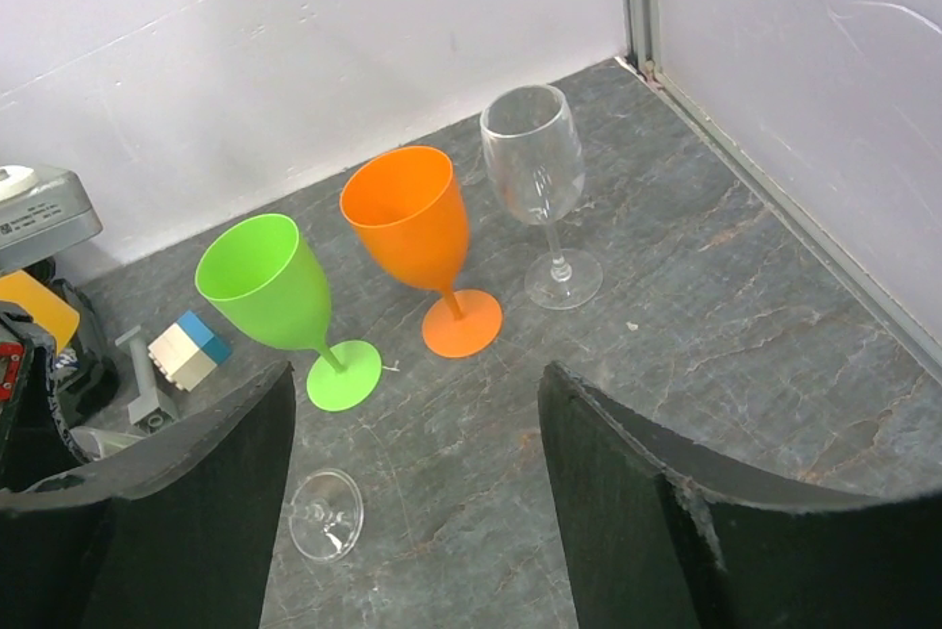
From the jaws, the orange goblet at (403, 230) is off to the left as seen in the photo.
camera-frame move from the orange goblet at (403, 230) to the green goblet at (264, 296): 94 mm left, 44 mm down and 7 mm forward
